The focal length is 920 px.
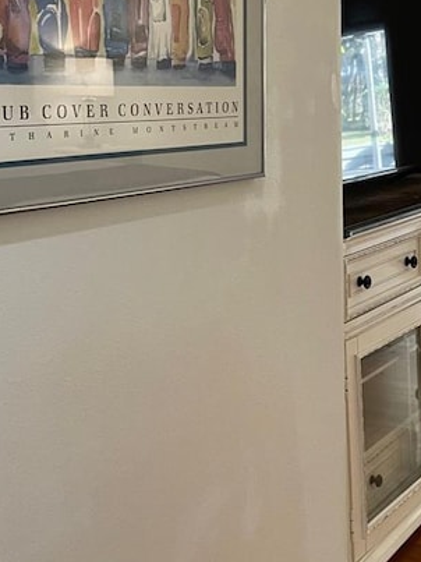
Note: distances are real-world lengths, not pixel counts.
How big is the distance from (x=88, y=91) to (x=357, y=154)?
4.73 ft

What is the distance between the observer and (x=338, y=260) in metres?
2.12

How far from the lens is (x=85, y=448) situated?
146cm

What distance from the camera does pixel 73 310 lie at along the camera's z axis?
141cm

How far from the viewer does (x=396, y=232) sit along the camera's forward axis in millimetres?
2465

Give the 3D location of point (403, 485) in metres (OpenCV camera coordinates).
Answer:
(0.55, 0.58, 2.69)

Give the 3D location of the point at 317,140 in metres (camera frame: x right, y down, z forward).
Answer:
(0.23, -0.31, 1.99)

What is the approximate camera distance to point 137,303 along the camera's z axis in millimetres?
1533

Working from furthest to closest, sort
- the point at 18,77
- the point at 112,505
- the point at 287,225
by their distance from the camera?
the point at 287,225, the point at 112,505, the point at 18,77

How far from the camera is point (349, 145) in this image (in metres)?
2.60

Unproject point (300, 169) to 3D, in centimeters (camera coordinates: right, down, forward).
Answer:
(19, -24, 194)

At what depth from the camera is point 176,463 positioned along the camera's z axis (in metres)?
1.67

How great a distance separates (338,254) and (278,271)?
26cm

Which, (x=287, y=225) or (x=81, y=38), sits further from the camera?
(x=287, y=225)

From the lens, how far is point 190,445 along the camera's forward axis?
1703mm

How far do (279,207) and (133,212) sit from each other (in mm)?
473

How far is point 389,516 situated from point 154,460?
1.17m

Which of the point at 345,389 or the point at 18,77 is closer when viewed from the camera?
the point at 18,77

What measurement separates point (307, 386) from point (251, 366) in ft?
0.81

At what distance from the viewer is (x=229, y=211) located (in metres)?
1.73

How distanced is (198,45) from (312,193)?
1.80ft

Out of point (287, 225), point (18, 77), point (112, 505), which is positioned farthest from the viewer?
point (287, 225)
